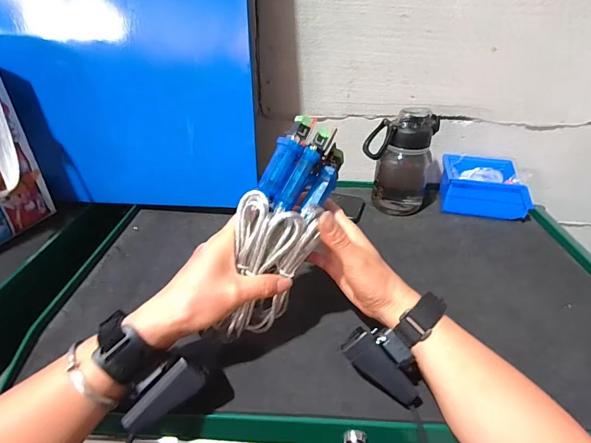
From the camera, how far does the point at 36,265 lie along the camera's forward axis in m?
0.507

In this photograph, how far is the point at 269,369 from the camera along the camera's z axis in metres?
0.363

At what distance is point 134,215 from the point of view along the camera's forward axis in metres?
0.609

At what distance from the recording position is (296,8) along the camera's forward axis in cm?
56.1

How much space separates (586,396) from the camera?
339mm

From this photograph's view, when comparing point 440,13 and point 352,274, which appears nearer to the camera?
point 352,274

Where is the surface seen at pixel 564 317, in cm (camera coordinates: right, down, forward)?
(31.8, 11.4, 42.3)

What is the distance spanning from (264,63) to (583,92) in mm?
544

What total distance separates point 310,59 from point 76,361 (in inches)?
21.23

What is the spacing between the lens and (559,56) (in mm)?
581

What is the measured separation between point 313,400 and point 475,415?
0.452 ft

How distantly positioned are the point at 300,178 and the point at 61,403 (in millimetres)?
255

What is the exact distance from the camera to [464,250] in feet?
1.790

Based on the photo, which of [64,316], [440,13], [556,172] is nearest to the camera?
[64,316]

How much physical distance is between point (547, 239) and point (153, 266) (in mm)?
598

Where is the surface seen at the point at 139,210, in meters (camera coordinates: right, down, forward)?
(-0.272, -0.019, 0.624)

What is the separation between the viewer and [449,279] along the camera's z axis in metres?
0.491

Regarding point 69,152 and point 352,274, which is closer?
point 352,274

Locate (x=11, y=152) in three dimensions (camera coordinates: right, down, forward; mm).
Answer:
(-384, -94, 484)

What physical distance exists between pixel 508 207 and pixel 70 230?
715 mm

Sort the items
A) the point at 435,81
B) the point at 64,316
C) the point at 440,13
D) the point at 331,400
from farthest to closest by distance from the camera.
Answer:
the point at 435,81 → the point at 440,13 → the point at 64,316 → the point at 331,400

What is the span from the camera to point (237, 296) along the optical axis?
0.998 feet

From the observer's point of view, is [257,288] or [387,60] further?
[387,60]
